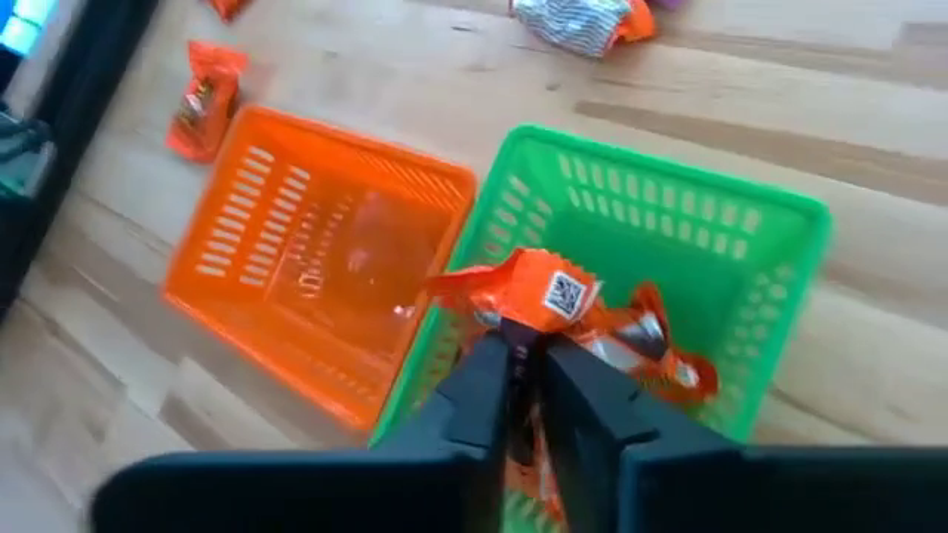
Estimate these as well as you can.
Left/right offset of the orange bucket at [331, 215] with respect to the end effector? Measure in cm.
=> 10.3 centimeters to the left
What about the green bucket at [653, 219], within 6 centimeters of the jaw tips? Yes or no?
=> no
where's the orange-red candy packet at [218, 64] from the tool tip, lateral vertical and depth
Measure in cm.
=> 20.2 centimeters to the left, 7.3 centimeters up, 27.5 centimeters forward
